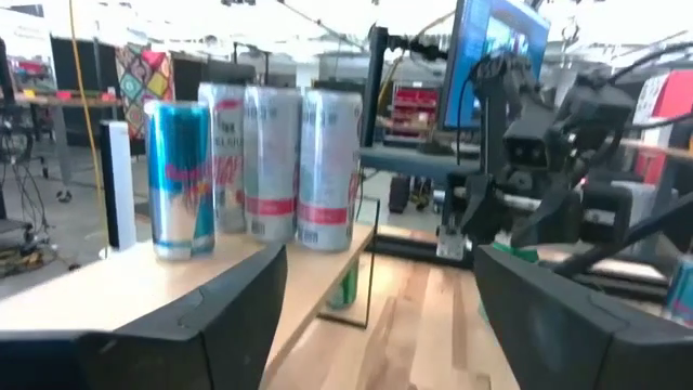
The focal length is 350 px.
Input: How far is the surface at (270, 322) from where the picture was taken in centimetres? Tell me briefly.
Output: Estimated at 9.0 centimetres.
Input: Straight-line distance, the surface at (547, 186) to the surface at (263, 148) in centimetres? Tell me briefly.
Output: Roughly 29.3 centimetres.
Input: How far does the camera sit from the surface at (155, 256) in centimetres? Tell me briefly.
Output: 31.6 centimetres.
